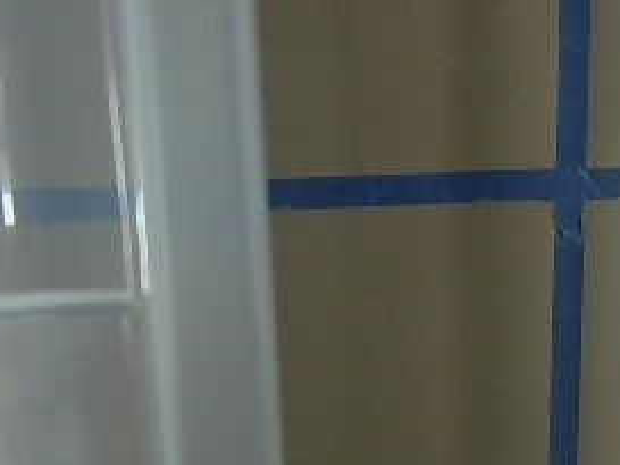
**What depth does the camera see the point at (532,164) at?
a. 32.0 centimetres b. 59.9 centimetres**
a

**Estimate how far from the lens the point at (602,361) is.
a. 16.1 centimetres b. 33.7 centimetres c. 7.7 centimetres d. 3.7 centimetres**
b

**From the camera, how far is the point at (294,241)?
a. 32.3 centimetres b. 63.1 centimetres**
a

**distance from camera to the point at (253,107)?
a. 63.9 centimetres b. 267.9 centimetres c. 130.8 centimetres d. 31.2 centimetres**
d

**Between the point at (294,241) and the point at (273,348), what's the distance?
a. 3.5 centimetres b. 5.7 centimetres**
a

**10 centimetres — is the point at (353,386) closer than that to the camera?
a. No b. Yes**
a

